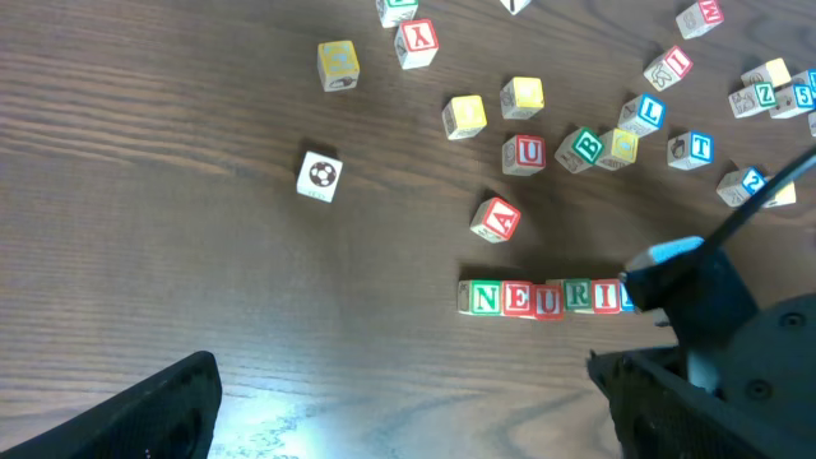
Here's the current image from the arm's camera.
Prompt: More than 16mm wide: is that true of the yellow-faced cube at x=463, y=114? Format: JSON
Response: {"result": true}

Prompt: Width across the red-faced cube at x=523, y=151, please. Answer in mm. Format: JSON
Response: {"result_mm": 39}

Prompt: At what distance from the camera does the red-faced cube at x=523, y=151 appear (mm)? Format: JSON
Response: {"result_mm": 388}

